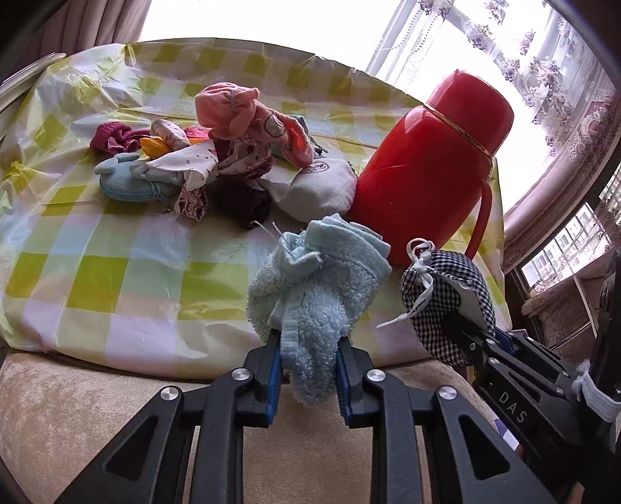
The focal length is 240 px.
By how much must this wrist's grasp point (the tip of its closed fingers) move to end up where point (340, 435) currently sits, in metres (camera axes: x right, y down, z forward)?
(0.026, 0.091, 0.014)

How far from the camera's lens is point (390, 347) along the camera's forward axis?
0.20 metres

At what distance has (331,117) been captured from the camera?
0.47 metres

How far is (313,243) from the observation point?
0.358 ft

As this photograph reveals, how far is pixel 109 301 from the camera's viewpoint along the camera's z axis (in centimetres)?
14.3

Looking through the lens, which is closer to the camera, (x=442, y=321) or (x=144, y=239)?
(x=442, y=321)

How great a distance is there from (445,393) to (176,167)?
0.21 m

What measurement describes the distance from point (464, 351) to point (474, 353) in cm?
1.3

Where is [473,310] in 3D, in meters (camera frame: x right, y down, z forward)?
(0.116, 0.031, 0.136)

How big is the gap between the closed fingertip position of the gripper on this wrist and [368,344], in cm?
9.3

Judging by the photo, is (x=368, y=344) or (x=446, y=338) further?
(x=368, y=344)

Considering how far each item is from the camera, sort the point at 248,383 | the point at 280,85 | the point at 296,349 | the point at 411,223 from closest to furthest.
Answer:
the point at 248,383, the point at 296,349, the point at 411,223, the point at 280,85

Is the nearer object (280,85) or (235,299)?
(235,299)

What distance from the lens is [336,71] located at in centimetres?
43.9

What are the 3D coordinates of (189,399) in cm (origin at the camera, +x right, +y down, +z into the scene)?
(-4.0, 4.6, 6.6)

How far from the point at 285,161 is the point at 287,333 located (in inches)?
11.53

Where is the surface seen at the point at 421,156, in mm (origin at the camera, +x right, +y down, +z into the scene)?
(104, -100, 182)

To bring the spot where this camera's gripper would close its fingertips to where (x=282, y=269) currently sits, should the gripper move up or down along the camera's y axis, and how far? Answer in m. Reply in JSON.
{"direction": "up", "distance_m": 0.034}

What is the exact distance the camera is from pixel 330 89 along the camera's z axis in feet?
1.53

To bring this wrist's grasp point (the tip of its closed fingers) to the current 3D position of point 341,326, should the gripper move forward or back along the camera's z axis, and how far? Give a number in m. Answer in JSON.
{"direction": "back", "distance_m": 0.029}

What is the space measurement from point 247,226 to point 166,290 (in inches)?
4.00

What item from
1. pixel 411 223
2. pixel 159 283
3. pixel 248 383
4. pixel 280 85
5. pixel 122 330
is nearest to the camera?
pixel 248 383

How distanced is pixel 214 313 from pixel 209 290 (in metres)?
0.02

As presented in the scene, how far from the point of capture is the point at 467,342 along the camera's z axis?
131mm

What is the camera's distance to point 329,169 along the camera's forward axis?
248 mm

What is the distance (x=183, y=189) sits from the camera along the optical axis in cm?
20.2

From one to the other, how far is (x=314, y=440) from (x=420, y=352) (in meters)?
0.14
